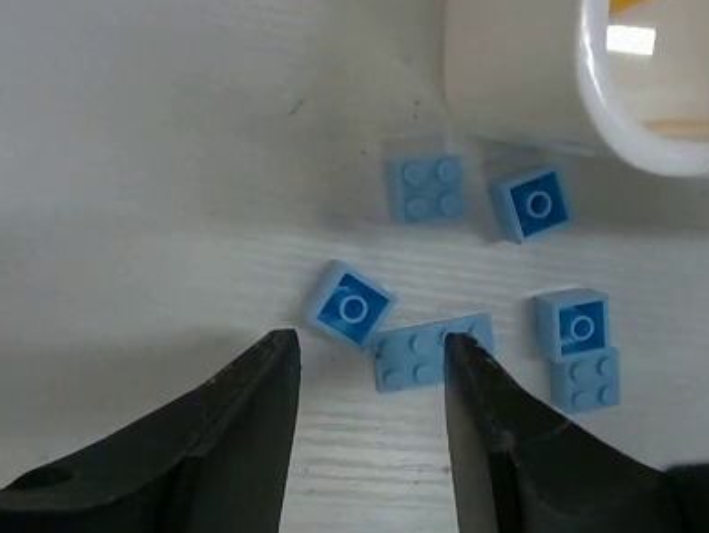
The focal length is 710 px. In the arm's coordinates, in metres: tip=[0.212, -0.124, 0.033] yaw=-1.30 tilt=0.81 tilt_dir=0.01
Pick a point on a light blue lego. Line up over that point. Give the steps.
Light blue lego: pixel (350, 303)
Going straight down, the gripper lands at: (360, 328)
Error right in the picture ≈ -0.002 m
Error up in the picture ≈ 0.006 m
Picture right, in the arm's axes = (cos(yaw), sin(yaw)) = (cos(-1.30), sin(-1.30)) = (0.267, -0.964)
Picture up, in the arm's axes = (-sin(yaw), cos(yaw)) = (0.964, 0.267)
Move = error right × picture right + error up × picture up = -0.002 × (0.267, -0.964) + 0.006 × (0.964, 0.267) = (0.005, 0.004) m
New position = tip + move = (0.212, -0.124) + (0.005, 0.004) = (0.217, -0.120) m
Distance to move = √(0.005² + 0.004²) = 0.006 m
Lined up to begin with (within 0.02 m)? 0.006 < 0.02, so yes
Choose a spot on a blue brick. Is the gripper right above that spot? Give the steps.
Blue brick: pixel (533, 205)
Going straight down, the gripper lands at: (360, 328)
Error right in the picture ≈ 0.045 m
Error up in the picture ≈ 0.029 m
Picture right, in the arm's axes = (cos(yaw), sin(yaw)) = (cos(-1.30), sin(-1.30)) = (0.267, -0.964)
Picture up, in the arm's axes = (-sin(yaw), cos(yaw)) = (0.964, 0.267)
Move = error right × picture right + error up × picture up = 0.045 × (0.267, -0.964) + 0.029 × (0.964, 0.267) = (0.040, -0.036) m
New position = tip + move = (0.212, -0.124) + (0.040, -0.036) = (0.252, -0.160) m
Distance to move = √(0.040² + (-0.036)²) = 0.054 m
Lined up (within 0.02 m)? 0.054 ≥ 0.02, so no
